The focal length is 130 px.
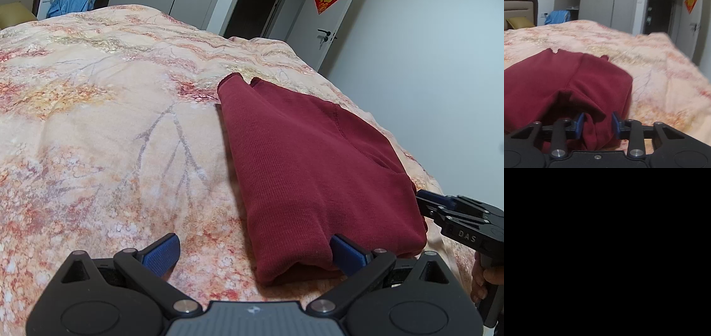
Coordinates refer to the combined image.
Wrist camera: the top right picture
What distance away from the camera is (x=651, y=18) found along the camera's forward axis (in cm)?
375.1

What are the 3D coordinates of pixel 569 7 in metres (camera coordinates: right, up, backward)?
(-0.962, 2.010, -3.017)

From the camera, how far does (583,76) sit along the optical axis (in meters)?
0.21

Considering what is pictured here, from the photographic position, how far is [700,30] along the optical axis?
200.4 cm

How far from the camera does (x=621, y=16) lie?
2613 mm

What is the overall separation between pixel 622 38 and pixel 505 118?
3.232 feet

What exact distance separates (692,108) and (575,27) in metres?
1.53

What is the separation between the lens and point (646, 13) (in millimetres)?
2569

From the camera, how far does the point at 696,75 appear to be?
42.5cm

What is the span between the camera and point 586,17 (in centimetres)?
281.9

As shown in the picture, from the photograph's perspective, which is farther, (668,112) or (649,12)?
(649,12)

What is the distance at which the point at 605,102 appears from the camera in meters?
0.17

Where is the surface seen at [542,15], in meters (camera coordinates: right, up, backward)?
(-1.362, 1.473, -2.332)

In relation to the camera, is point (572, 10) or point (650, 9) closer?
point (572, 10)

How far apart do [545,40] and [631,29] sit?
7.773ft

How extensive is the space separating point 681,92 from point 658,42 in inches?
28.11

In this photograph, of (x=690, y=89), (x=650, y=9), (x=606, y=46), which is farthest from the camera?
(x=650, y=9)

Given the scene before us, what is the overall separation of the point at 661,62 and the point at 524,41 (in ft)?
2.28

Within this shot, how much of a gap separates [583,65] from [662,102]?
7.09 inches

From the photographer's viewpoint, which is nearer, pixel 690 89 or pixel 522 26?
pixel 690 89

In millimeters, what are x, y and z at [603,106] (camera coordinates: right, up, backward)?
(-4, -28, -165)

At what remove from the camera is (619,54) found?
1.785 ft

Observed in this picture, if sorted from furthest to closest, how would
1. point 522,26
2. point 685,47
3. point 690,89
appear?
point 685,47 > point 522,26 > point 690,89
